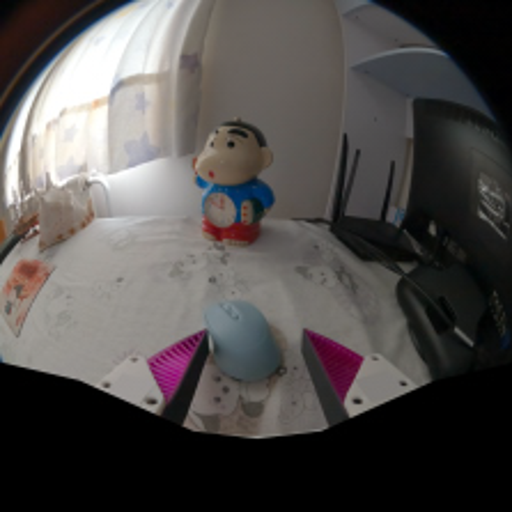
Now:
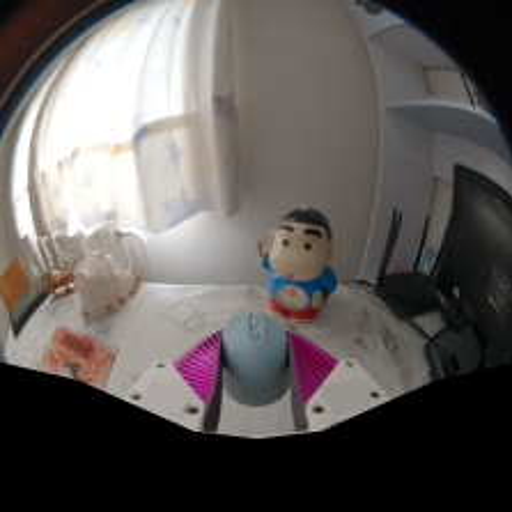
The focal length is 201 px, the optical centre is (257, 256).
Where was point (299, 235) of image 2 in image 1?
[223, 135]
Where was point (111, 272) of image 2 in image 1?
[67, 202]
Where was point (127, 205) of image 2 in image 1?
[96, 152]
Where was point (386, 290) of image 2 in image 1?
[342, 226]
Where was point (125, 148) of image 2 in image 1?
[102, 102]
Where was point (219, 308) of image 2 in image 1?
[152, 232]
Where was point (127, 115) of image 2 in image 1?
[110, 77]
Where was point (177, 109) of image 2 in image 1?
[152, 68]
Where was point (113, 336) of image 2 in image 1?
[55, 258]
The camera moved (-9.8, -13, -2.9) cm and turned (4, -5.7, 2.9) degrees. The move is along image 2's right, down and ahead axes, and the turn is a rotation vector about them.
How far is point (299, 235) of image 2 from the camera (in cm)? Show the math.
In image 1: (223, 135)
Lens distortion: too large to triangulate
Depth by eye ≈ 30.7 cm
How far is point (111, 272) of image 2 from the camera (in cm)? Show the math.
In image 1: (67, 202)
Lens distortion: too large to triangulate
Depth by eye ≈ 39.3 cm
